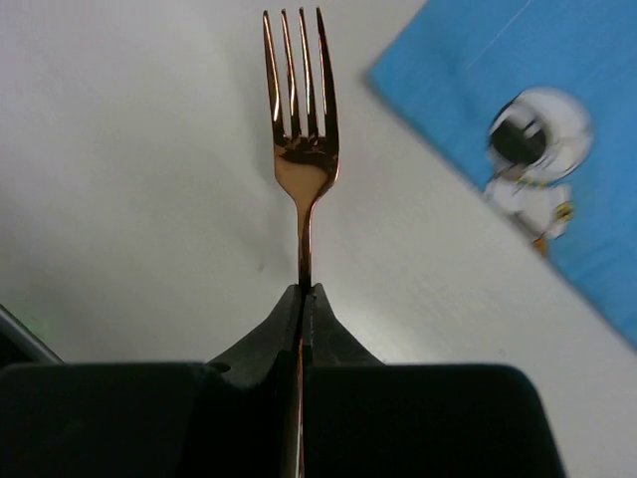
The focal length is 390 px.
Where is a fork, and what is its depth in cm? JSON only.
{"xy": [306, 159], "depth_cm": 14.7}
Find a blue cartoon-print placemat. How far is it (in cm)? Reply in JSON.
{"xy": [519, 87], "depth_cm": 15.3}
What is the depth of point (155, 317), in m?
0.194
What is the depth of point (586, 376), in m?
0.172
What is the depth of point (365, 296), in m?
0.178
